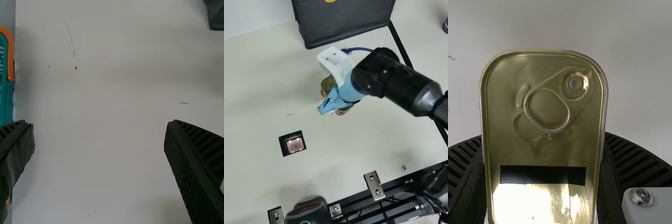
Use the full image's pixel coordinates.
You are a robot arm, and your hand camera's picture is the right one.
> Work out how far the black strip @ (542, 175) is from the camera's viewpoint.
9.2 centimeters
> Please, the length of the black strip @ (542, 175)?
3.9 centimeters
